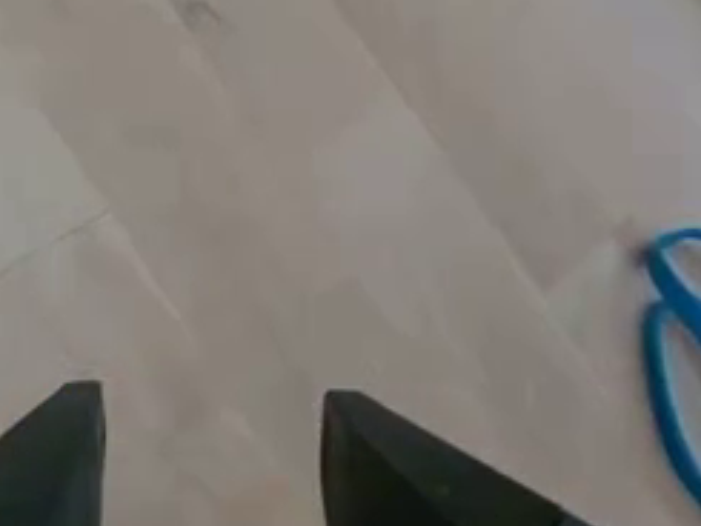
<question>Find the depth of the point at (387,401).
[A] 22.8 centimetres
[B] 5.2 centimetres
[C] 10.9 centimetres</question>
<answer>A</answer>
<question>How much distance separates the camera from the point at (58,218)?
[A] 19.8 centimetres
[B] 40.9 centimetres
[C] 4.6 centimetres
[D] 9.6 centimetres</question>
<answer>A</answer>
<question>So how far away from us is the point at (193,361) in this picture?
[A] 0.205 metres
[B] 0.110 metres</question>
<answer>A</answer>
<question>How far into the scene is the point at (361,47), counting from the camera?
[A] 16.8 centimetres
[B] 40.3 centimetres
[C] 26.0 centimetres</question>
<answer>C</answer>
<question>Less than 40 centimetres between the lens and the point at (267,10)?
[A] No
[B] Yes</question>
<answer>B</answer>
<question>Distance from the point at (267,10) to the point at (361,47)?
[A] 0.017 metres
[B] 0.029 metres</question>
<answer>B</answer>
